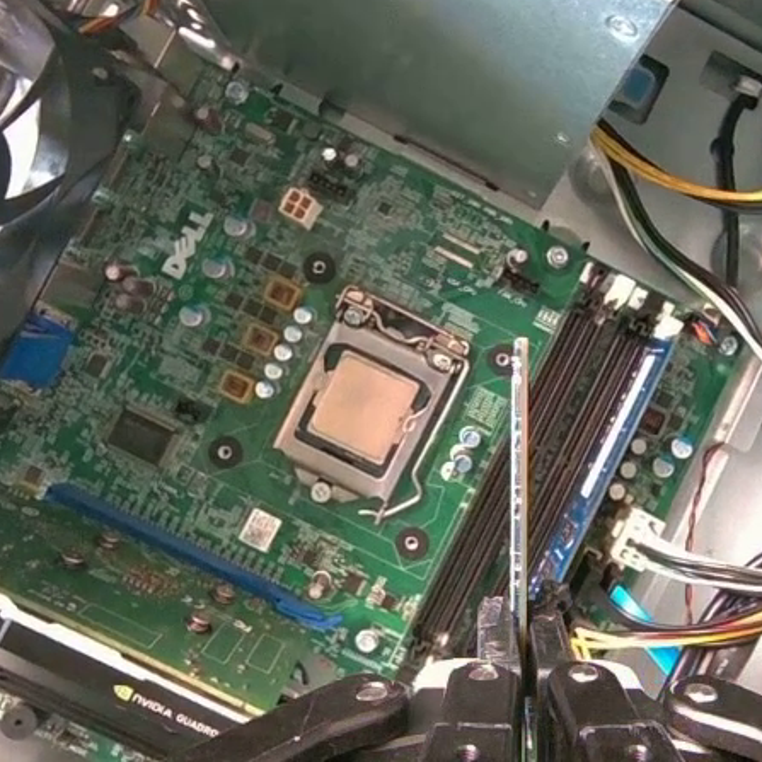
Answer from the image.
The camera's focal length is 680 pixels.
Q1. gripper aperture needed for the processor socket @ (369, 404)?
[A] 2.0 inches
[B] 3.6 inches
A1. A

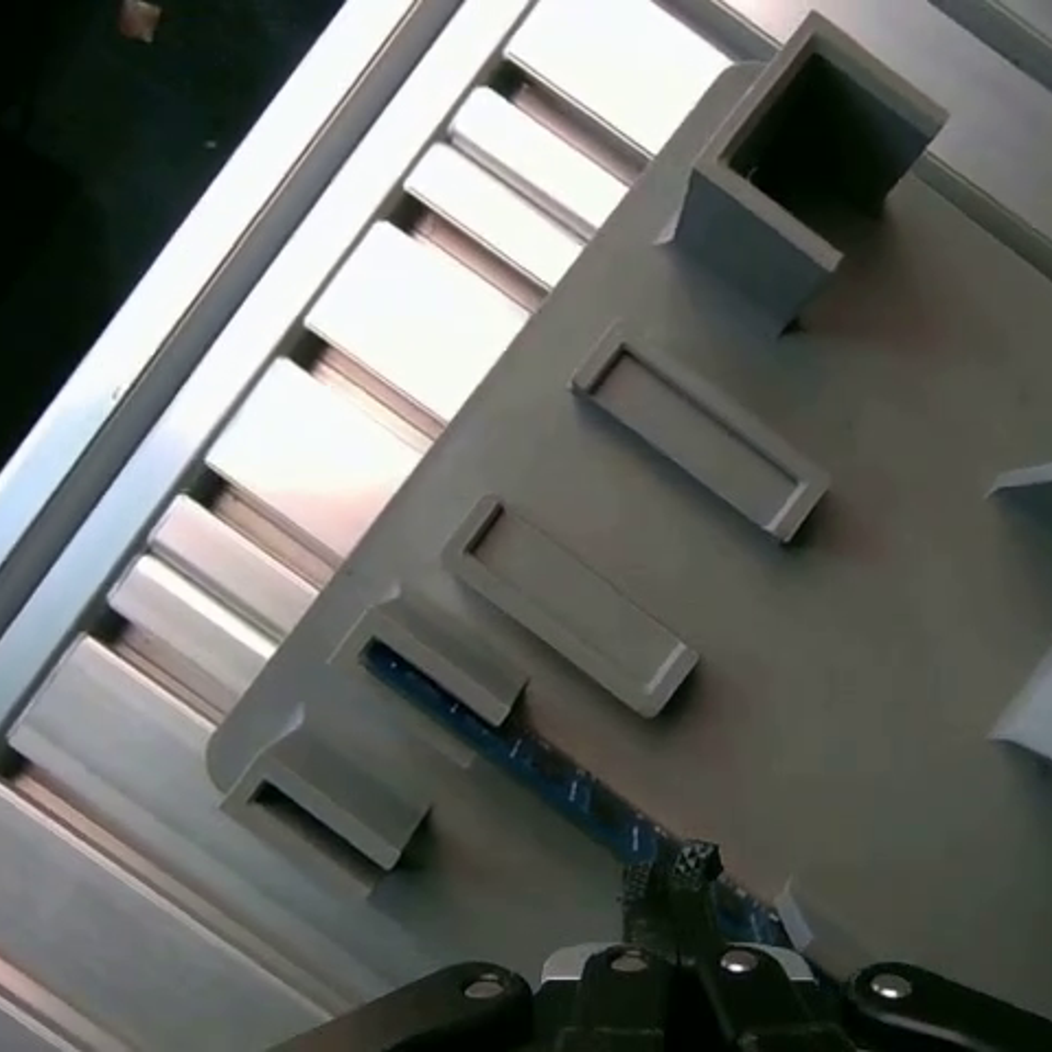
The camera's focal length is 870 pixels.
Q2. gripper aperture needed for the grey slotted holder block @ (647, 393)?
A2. 0.7 inches

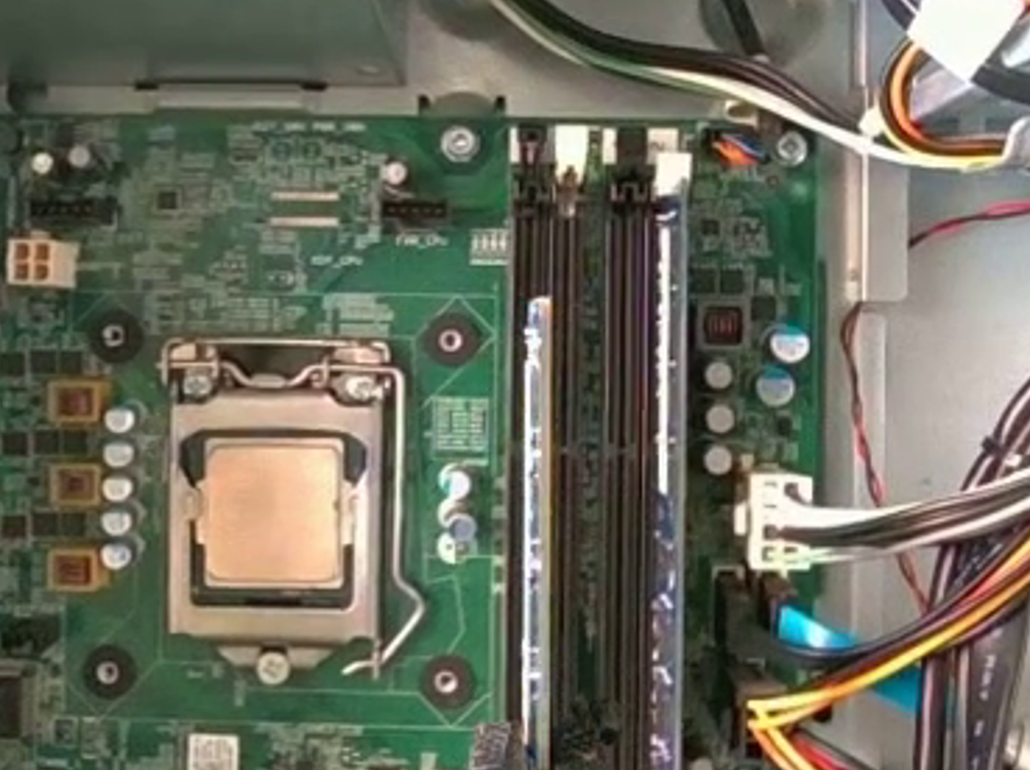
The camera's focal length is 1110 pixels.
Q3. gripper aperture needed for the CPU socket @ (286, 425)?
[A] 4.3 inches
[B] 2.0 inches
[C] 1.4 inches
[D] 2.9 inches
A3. B

